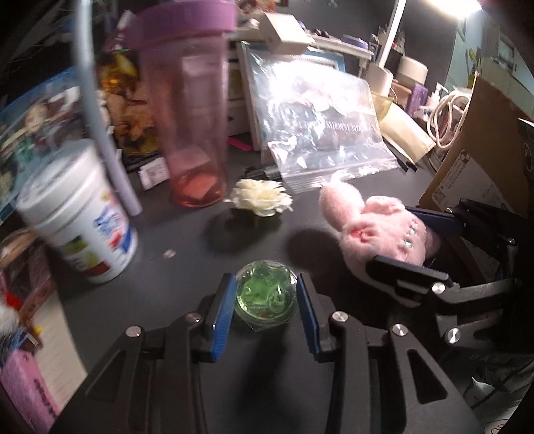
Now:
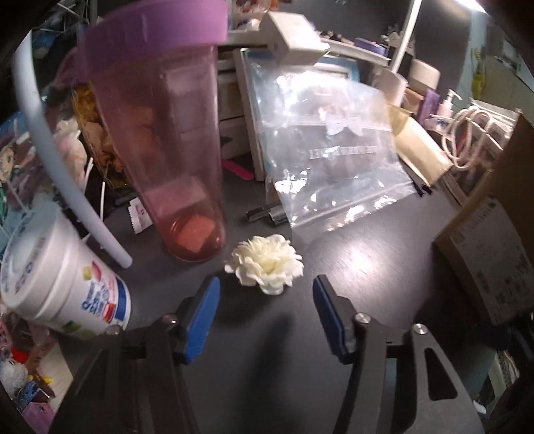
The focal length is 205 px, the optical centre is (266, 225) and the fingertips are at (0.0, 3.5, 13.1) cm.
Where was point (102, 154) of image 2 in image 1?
[121, 123]
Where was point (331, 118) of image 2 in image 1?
[318, 98]
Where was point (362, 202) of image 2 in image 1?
[347, 168]
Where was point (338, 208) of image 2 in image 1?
[325, 170]
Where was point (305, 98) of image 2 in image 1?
[295, 82]
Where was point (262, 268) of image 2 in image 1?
[256, 196]
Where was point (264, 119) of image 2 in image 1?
[260, 96]
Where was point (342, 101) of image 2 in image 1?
[329, 86]
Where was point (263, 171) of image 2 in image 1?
[259, 140]
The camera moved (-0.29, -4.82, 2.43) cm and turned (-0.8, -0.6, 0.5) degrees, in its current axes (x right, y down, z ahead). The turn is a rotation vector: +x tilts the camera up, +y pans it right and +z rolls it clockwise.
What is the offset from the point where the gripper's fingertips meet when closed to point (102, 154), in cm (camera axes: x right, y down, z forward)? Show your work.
Match in image 1: (121, 123)
Lens distortion: too large to triangulate
Estimated depth ~ 14.8 cm
Right of the camera ~ -16.5 cm
Down from the camera ~ -7.1 cm
From the fingertips = (right, down, depth) - fingertips = (-16.5, -7.1, 14.8) - (0.0, 3.5, 13.1) = (-16.5, -10.6, 1.7) cm
Is that point where the fingertips would close? no
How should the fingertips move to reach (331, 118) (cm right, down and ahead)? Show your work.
Match in image 1: (318, 98)
Lens distortion: too large to triangulate
Estimated depth ~ 18.6 cm
Right of the camera ~ 6.9 cm
Down from the camera ~ -11.3 cm
From the fingertips = (right, down, depth) - fingertips = (6.9, -11.3, 18.6) - (0.0, 3.5, 13.1) = (6.9, -14.8, 5.5) cm
Is that point where the fingertips would close? no
